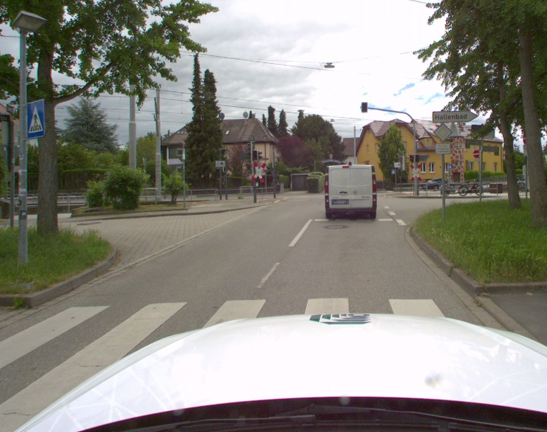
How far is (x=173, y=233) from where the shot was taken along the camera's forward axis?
1169 centimetres

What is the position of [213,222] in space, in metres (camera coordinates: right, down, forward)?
(-2.08, 0.18, 14.20)

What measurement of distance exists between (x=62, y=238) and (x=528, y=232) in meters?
9.54

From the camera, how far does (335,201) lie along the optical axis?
40.3ft

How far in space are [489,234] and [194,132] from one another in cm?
4025

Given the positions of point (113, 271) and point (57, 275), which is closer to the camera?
point (57, 275)

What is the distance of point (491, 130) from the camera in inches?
482

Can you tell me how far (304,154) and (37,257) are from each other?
49950 millimetres

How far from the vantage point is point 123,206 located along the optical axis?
19.6 m

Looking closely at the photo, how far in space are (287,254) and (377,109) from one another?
19.9 meters

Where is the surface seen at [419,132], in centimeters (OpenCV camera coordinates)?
(2364, -1307, 5466)

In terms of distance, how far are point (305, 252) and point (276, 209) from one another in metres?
10.6

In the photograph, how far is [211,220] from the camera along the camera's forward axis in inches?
579

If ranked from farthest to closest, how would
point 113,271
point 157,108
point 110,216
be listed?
point 157,108 > point 110,216 > point 113,271

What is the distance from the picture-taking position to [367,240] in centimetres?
857

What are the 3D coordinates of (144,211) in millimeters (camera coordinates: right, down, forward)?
(-6112, -308, 19419)

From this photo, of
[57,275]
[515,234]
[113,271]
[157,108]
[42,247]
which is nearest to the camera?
[515,234]

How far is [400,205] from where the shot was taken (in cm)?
1764

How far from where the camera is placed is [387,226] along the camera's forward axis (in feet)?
35.1

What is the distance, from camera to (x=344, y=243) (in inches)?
327

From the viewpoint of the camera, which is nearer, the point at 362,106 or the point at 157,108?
the point at 362,106

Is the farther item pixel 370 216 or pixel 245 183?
pixel 245 183

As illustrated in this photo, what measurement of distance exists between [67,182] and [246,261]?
39270mm
